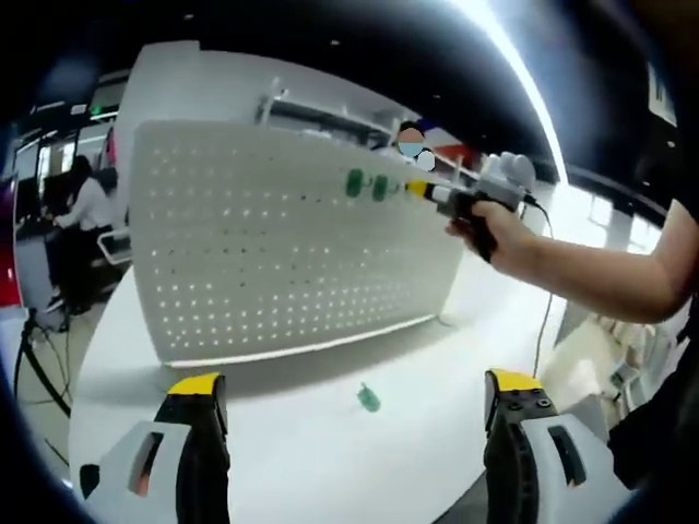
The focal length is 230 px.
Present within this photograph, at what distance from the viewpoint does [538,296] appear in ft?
3.516

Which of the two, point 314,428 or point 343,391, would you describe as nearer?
point 314,428

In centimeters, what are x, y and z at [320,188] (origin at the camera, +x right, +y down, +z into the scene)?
(-4.6, -11.2, 31.5)

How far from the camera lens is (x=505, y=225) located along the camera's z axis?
0.756ft

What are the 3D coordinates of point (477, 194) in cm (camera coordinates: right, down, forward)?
(16.2, -9.4, 26.1)

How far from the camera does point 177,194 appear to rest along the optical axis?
212 millimetres

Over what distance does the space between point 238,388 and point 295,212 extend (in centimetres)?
28.7

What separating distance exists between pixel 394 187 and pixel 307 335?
31.1 centimetres

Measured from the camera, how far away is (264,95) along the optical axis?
78.67 inches

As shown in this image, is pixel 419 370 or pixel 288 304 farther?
pixel 419 370

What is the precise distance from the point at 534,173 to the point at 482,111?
3848 mm

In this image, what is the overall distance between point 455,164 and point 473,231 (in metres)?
3.787

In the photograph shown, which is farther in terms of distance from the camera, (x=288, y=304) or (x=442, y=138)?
(x=442, y=138)

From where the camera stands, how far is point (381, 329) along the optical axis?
0.530 metres

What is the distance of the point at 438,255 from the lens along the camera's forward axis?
540 millimetres

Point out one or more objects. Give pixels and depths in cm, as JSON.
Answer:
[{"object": "loose hook", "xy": [368, 399], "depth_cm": 33.7}, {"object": "table", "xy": [328, 459], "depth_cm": 22.6}, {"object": "pegboard", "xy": [284, 255], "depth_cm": 32.8}]

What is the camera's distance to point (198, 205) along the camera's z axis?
0.765 ft

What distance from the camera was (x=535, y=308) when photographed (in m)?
0.871
